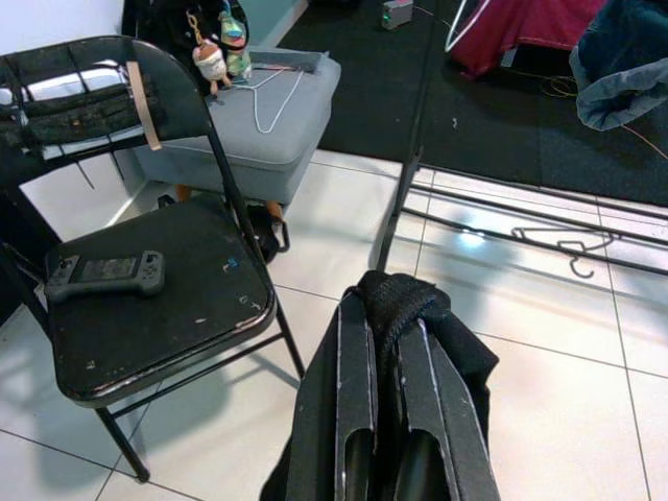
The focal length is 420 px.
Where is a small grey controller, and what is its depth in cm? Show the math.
Position in the image: (77, 276)
Endpoints: (48, 281), (163, 271)
Size in pixels = √((163 - 48)² + (281 - 271)²) = 115 px
Actual size ≈ 20.0 cm
Distance from the camera = focal length · actual size / size in pixels = 420 · 20.0 / 115 = 73.0 cm
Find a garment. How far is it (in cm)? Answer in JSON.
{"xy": [618, 98], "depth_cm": 74.0}
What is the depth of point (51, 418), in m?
0.91
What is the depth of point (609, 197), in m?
1.32
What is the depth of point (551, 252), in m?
1.22
